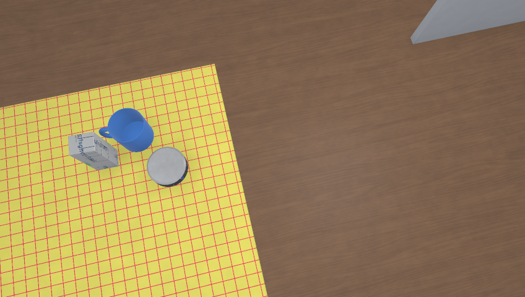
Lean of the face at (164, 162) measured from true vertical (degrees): 90°
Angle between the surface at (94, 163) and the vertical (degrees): 0°
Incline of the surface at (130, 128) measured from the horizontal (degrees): 1°
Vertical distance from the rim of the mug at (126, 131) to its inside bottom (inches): 3.0 inches
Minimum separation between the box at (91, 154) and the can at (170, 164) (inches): 2.8 inches
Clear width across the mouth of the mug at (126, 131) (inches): 2.9 inches
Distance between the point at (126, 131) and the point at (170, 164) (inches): 5.7 inches
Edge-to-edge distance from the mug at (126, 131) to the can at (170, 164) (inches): 1.1 inches
